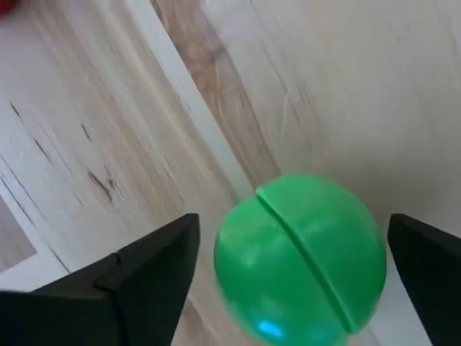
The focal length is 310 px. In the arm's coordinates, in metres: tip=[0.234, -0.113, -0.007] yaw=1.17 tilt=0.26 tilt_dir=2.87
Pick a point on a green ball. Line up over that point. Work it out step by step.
Green ball: pixel (299, 259)
Spot straight below the gripper: (302, 230)
Error right in the image ≈ -0.002 m
Error up in the image ≈ -0.001 m
Image right, in the arm's axes = (cos(yaw), sin(yaw)) = (cos(1.17), sin(1.17)) = (0.390, 0.921)
Image up, in the arm's axes = (-sin(yaw), cos(yaw)) = (-0.921, 0.390)
Move = error right · image right + error up · image up = -0.002 · (0.390, 0.921) + (-0.001) · (-0.921, 0.390) = (0.000, -0.002) m
Goal = tip + move = (0.234, -0.113) + (0.000, -0.002) = (0.234, -0.115) m
Length of the move = √(0.000² + (-0.002)²) = 0.002 m
Already lined up (within 0.02 m)? 0.002 < 0.02, so yes
